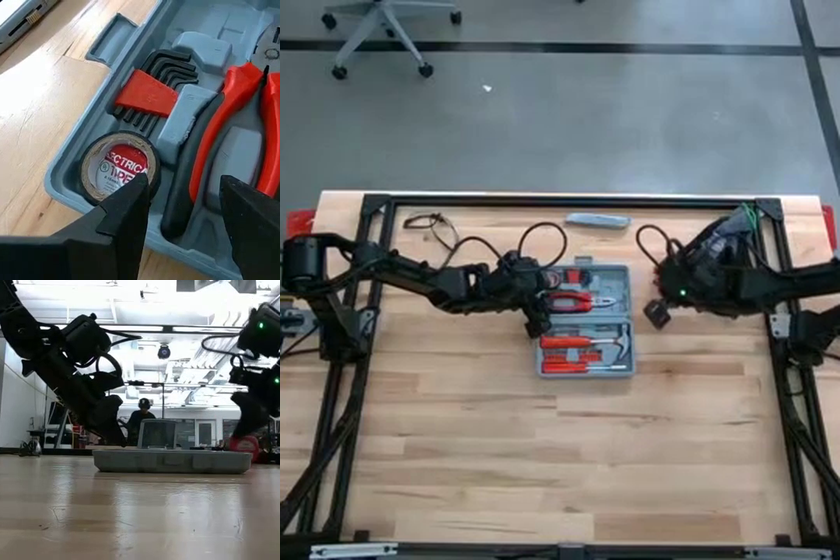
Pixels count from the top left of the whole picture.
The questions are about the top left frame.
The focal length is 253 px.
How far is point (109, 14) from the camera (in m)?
0.22
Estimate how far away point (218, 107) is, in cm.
14.0
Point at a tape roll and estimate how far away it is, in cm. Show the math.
Position in the image: (120, 165)
Endpoints: (80, 176), (154, 152)
Apparent span = sqrt((154 - 80)^2 + (176 - 152)^2) = 78 px
Real span: about 4.1 cm
Depth = focal length * real span / apparent span = 253 * 4.1 / 78 = 13.3 cm
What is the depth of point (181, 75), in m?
0.16
